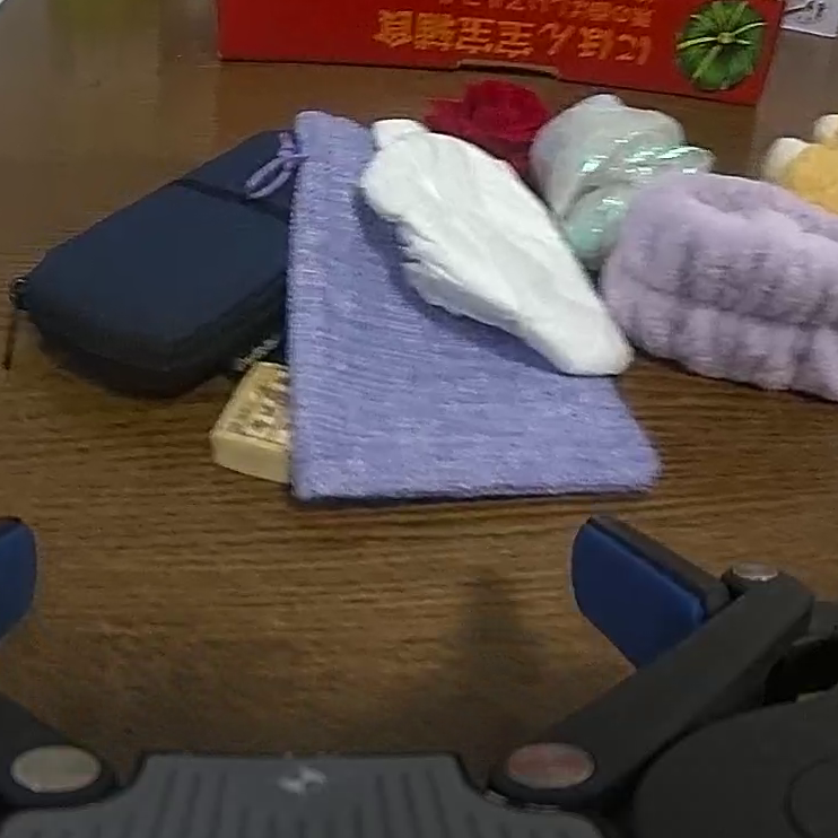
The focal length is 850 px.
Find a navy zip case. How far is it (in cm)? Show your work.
Pixel: (165, 288)
Endpoints: (56, 355), (288, 227)
Apparent size = √((288 - 56)² + (355 - 227)²) = 265 px
Actual size ≈ 7.9 cm
Depth = focal length · actual size / apparent size = 850 · 7.9 / 265 = 25.3 cm
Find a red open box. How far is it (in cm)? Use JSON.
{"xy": [492, 23], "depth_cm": 42.8}
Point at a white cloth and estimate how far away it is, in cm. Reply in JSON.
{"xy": [492, 254], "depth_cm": 24.6}
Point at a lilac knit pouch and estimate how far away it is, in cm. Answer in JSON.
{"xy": [425, 378], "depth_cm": 23.3}
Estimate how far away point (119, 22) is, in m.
0.512
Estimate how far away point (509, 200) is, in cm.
28.1
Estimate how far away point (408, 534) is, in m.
0.199
